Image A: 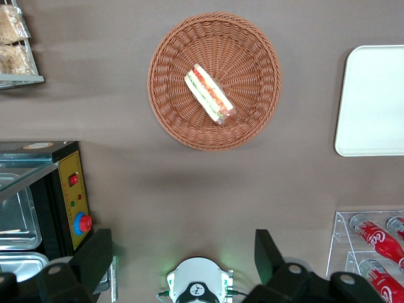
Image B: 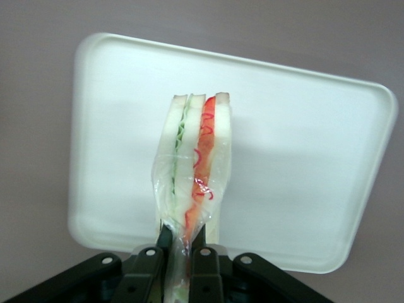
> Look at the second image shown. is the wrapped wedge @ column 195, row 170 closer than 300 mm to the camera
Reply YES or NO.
YES
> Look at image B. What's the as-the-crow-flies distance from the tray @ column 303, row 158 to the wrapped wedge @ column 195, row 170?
Estimated: 217 mm.
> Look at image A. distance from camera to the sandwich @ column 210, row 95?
Approximately 504 mm.
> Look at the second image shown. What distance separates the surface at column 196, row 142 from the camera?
It's roughly 153 mm from the lens.
